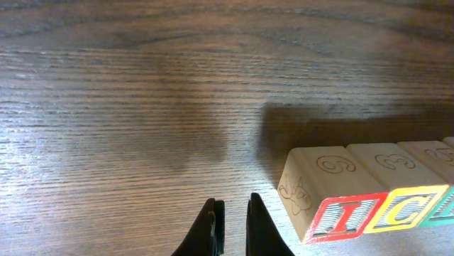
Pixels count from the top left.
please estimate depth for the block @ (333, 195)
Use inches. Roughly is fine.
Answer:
3 inches
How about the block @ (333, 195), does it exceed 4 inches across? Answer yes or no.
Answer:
No
